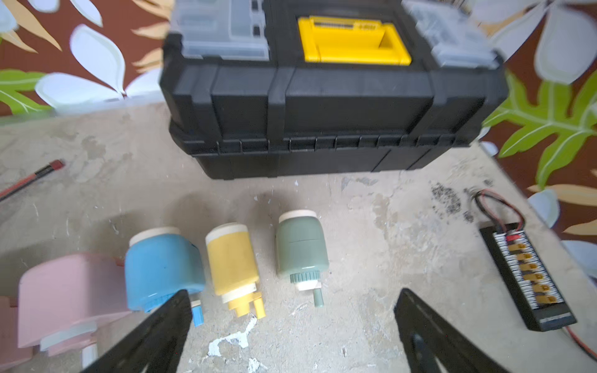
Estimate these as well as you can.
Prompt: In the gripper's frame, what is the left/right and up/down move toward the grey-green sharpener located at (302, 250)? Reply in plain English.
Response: To center the grey-green sharpener located at (302, 250) on the tool axis, the gripper moves 1 centimeter to the right and 7 centimeters down.

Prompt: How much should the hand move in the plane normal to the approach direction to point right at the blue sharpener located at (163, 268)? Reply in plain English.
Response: The alignment correction needed for the blue sharpener located at (163, 268) in the tool frame is 13 centimeters to the left and 7 centimeters down.

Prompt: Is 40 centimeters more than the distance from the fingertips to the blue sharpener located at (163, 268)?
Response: Yes.

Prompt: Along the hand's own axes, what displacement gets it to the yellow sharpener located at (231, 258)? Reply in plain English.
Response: The TCP reaches the yellow sharpener located at (231, 258) after a tool-frame translation of 7 centimeters to the left, 7 centimeters down and 10 centimeters forward.

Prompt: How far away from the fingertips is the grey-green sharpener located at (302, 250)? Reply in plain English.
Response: From the end effector fingertips to the grey-green sharpener located at (302, 250) it is 13 centimeters.

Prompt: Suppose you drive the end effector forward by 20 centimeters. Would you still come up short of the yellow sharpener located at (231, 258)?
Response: No.

